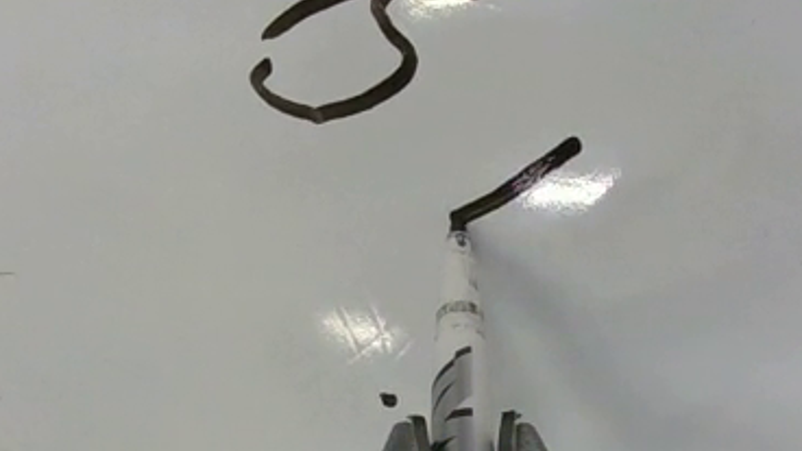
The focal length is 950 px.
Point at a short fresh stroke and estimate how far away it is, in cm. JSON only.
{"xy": [519, 181], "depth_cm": 18.0}
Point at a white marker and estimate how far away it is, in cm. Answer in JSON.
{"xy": [456, 323], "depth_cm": 16.1}
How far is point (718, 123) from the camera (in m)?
0.17
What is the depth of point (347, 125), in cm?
18.7
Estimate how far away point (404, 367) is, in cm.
20.3
